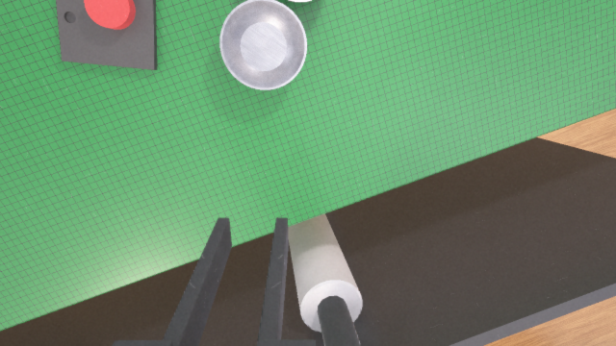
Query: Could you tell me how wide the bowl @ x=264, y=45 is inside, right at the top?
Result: 8.5 centimetres
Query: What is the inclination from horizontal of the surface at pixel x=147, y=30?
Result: 0 degrees
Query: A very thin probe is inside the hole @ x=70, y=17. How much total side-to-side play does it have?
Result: 1.1 centimetres
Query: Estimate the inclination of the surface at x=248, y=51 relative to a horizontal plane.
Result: 0 degrees
